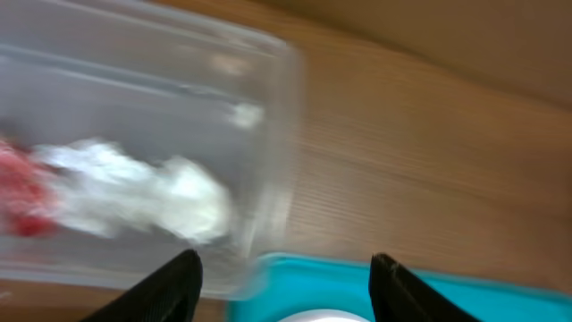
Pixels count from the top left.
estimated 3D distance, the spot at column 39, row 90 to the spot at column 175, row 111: 127 mm.
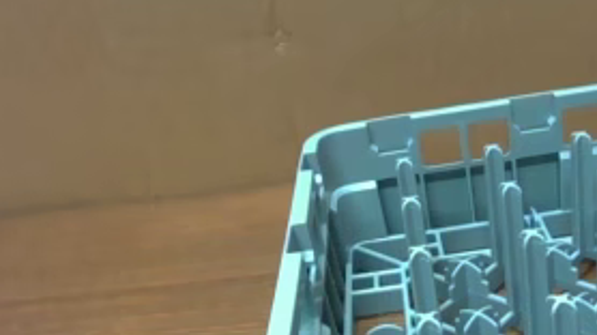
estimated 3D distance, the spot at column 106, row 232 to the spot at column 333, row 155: 274 mm.
